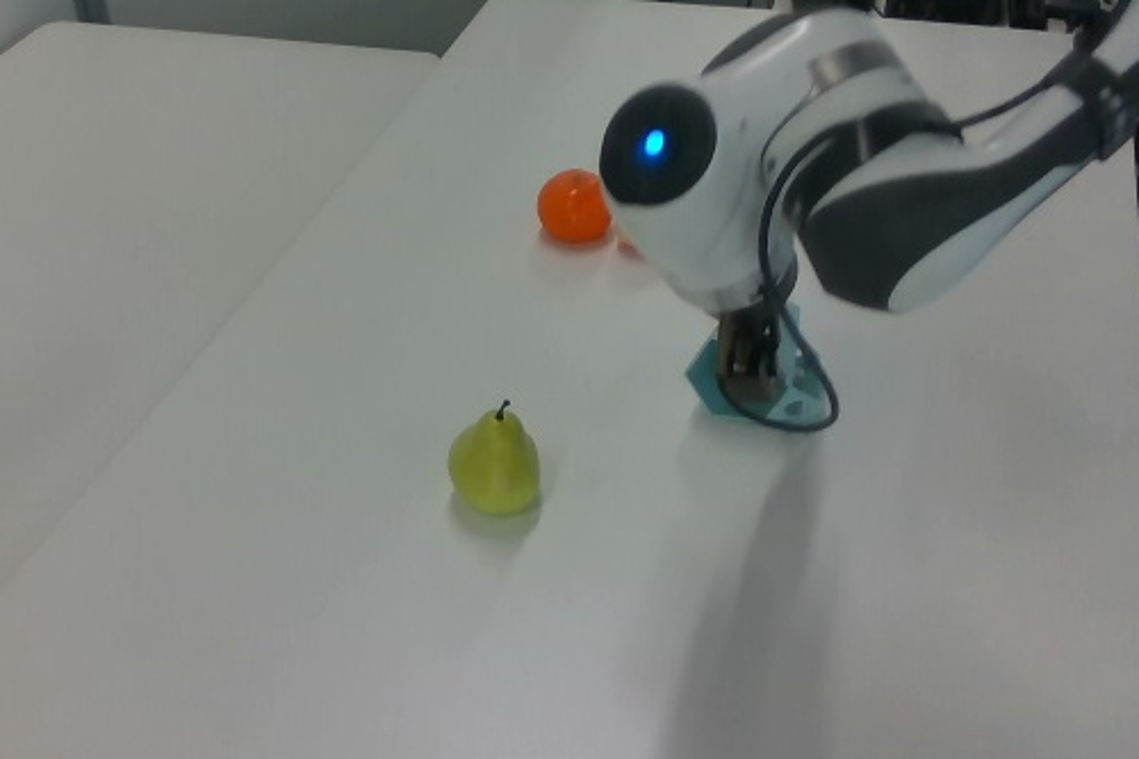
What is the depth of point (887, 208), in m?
0.722
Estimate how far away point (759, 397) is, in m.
0.995
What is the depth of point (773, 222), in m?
0.841
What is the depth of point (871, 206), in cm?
72.6
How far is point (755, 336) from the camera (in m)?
0.960
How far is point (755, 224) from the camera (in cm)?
80.6
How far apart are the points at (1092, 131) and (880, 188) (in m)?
0.109
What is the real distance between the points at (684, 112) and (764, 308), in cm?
22.0
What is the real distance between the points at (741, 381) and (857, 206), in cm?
26.2
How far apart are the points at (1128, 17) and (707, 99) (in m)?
0.215
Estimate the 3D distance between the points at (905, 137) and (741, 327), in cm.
23.9
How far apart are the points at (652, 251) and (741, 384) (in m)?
0.205
